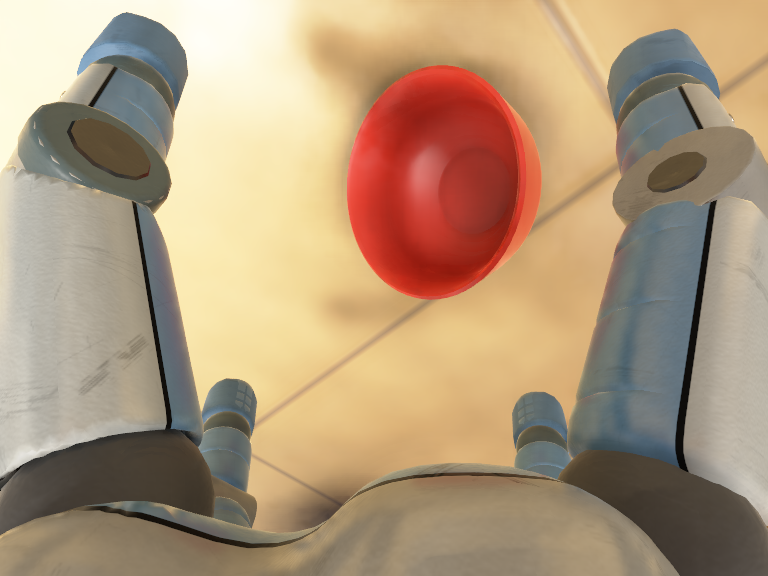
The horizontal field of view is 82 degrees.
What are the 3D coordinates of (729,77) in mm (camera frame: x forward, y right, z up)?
(195, 153, 93)

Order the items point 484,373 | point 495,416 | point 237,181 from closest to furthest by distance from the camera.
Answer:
point 237,181 < point 484,373 < point 495,416

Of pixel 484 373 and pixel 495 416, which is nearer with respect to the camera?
pixel 484 373

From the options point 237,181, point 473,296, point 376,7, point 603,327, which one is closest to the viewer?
point 603,327

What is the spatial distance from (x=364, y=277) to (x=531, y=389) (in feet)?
0.487

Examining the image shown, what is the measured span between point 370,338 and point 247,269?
88 millimetres

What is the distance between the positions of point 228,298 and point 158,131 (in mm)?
193

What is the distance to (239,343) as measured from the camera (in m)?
0.292

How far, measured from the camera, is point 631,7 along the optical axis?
181 mm

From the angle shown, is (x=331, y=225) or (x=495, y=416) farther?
(x=495, y=416)

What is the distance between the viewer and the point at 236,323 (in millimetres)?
282

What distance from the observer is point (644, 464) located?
4.8 centimetres

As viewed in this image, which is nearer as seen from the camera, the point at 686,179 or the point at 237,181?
the point at 686,179

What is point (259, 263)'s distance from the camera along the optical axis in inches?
10.07

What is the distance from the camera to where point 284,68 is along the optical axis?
0.646 ft

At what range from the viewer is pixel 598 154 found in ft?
0.708

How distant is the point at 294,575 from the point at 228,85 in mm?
213

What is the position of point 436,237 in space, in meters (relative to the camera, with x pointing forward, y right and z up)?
(0.219, 0.026, 0.025)

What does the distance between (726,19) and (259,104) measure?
20.4 centimetres

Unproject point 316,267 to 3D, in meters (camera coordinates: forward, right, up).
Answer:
(0.257, -0.039, 0.012)

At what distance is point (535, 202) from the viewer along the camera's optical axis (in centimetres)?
16.4

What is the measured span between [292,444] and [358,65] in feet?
0.921

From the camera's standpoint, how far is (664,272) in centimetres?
6.0
